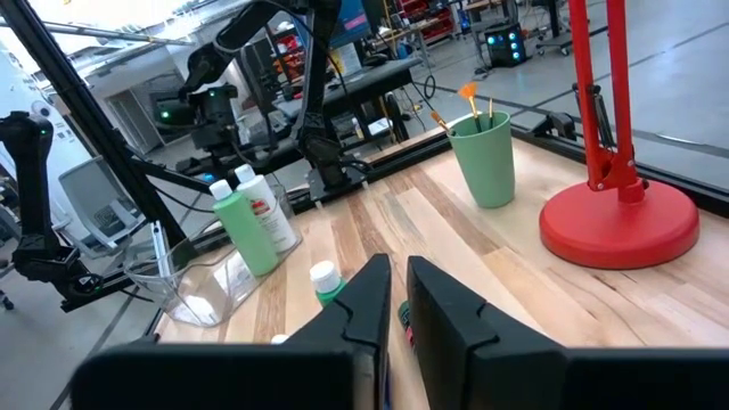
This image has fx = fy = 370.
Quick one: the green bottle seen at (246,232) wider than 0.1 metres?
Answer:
no
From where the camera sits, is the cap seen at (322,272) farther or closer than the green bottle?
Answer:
closer
